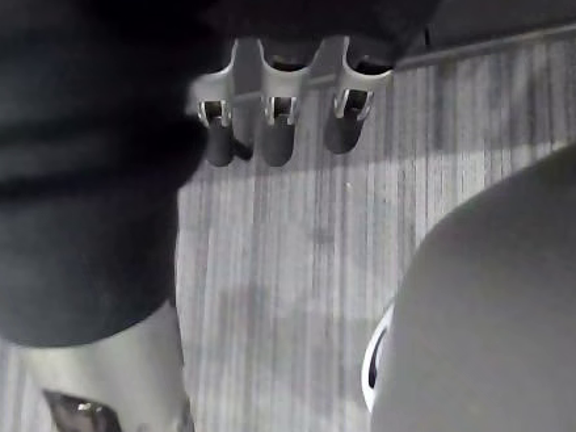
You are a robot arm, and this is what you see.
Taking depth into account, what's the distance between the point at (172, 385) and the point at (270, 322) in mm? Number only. 637
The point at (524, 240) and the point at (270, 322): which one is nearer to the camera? point at (524, 240)
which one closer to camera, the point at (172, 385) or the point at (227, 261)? point at (172, 385)
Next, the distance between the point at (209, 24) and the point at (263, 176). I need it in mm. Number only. 706
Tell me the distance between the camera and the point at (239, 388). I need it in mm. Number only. 665
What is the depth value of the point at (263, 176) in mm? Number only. 751
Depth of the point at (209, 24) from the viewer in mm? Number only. 49
